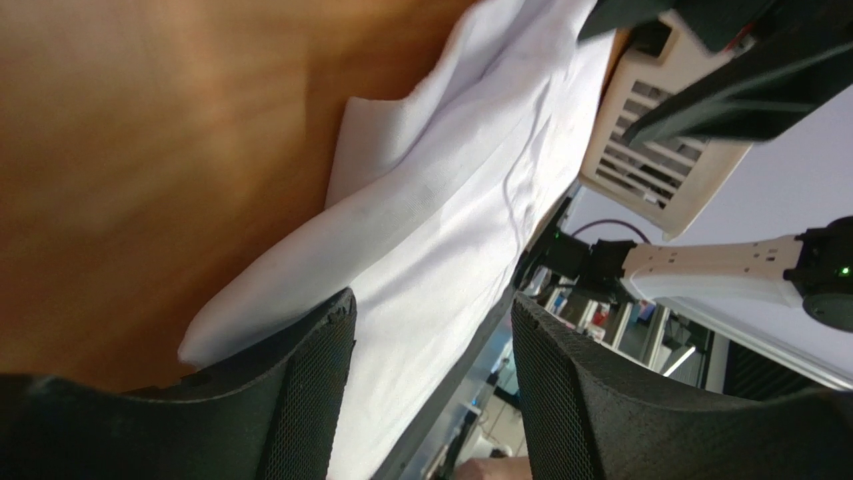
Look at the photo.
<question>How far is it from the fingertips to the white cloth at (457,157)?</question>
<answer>Roughly 50 millimeters</answer>
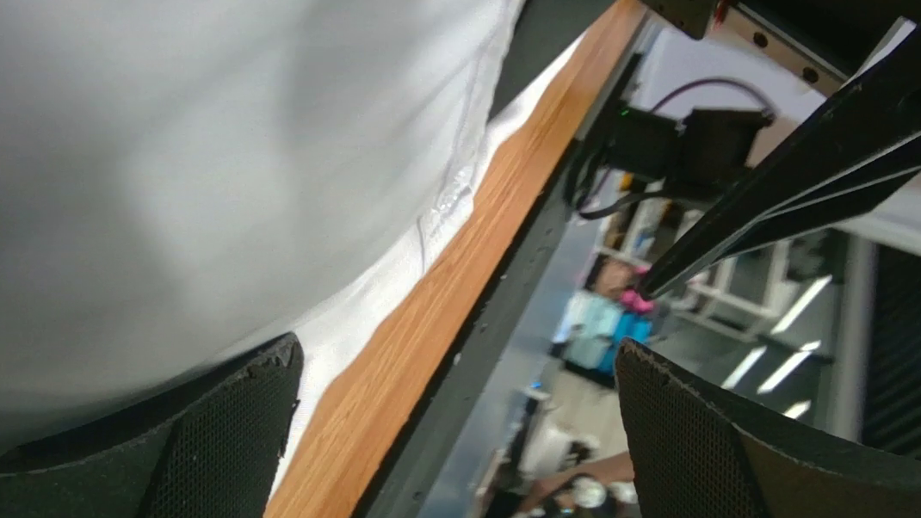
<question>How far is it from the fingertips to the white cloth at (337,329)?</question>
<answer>Roughly 55 millimeters</answer>
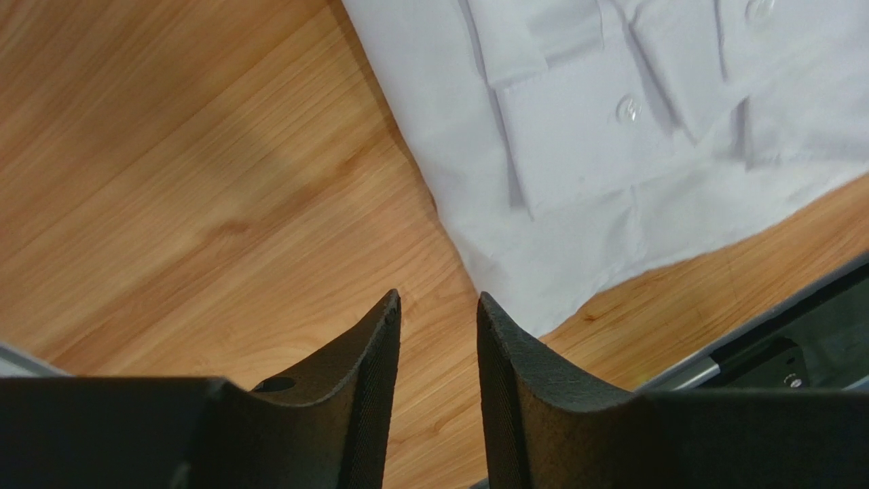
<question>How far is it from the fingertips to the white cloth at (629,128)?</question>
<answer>Roughly 127 millimeters</answer>
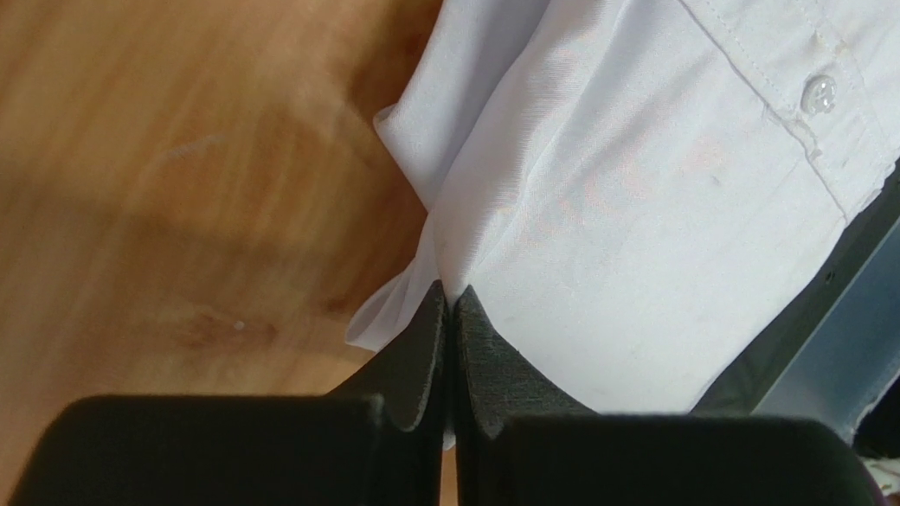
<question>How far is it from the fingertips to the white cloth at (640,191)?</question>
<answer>Roughly 80 millimeters</answer>
